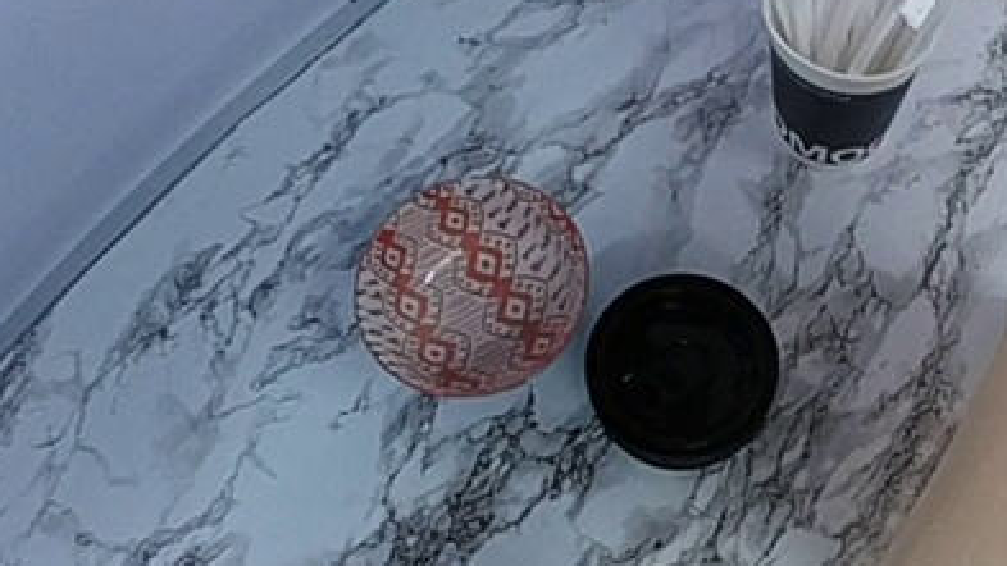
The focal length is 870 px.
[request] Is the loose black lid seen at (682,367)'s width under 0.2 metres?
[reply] yes
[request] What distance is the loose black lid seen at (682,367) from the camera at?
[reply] 41 centimetres
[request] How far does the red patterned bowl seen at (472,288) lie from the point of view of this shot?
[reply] 47 centimetres
